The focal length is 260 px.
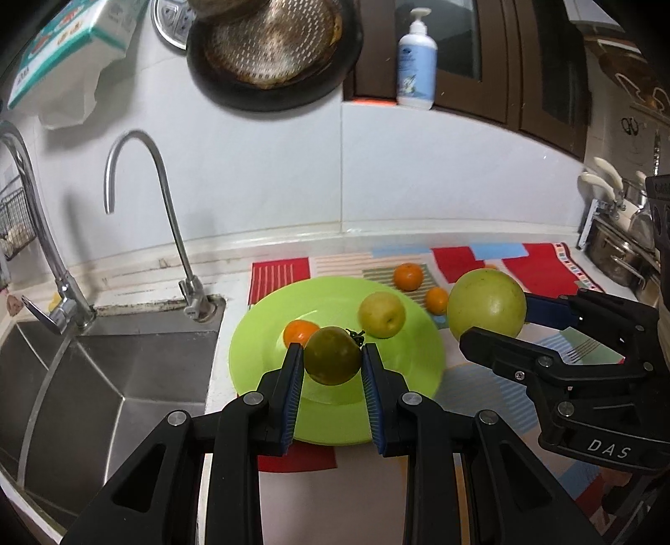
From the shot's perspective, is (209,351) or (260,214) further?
(260,214)

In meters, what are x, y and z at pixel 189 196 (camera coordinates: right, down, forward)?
(-0.214, -0.132, 0.329)

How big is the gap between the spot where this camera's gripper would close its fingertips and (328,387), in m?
0.114

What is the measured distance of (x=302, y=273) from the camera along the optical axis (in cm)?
37.0

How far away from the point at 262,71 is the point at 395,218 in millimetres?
301

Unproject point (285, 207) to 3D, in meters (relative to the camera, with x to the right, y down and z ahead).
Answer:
(-0.069, -0.116, 0.369)

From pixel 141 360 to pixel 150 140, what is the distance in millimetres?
275

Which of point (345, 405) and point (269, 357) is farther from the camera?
point (269, 357)

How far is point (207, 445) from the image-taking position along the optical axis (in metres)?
0.064

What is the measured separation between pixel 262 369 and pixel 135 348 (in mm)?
221

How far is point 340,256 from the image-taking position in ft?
1.313

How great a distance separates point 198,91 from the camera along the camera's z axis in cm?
23.9

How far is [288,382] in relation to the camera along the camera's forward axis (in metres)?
0.090

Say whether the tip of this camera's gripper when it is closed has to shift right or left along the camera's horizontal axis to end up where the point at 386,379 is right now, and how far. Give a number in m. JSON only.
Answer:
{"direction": "right", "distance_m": 0.021}

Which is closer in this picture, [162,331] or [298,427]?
[298,427]

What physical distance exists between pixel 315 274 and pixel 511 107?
544 mm

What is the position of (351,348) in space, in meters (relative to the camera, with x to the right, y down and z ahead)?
(0.009, 0.029, 0.113)

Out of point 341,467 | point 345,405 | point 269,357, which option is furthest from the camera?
point 269,357

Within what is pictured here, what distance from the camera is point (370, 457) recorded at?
0.173 m

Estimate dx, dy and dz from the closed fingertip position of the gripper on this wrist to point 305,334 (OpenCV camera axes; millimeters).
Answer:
(-25, 13, 110)

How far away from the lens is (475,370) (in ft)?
0.778

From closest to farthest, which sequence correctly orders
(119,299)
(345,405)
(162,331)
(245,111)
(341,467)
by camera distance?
(341,467) < (345,405) < (245,111) < (162,331) < (119,299)

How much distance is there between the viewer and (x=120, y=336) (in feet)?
0.978

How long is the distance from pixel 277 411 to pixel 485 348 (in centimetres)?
9.7

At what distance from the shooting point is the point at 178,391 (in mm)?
240

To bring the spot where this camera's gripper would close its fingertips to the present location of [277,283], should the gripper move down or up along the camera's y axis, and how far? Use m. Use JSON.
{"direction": "up", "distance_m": 0.036}

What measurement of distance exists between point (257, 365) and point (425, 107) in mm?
423
